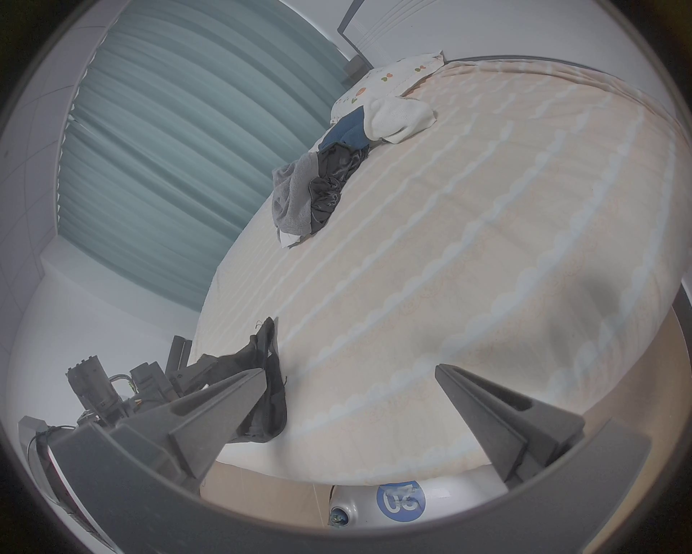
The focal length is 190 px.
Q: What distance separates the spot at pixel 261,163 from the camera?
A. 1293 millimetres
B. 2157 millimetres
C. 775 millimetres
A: A
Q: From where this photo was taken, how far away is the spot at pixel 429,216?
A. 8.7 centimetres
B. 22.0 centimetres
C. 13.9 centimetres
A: B
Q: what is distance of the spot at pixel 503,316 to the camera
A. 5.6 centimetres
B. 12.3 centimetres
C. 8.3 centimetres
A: B
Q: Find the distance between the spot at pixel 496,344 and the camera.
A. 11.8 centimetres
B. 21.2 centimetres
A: A
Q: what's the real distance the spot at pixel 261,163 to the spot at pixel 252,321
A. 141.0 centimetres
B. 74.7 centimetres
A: A
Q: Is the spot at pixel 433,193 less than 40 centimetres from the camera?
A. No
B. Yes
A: B
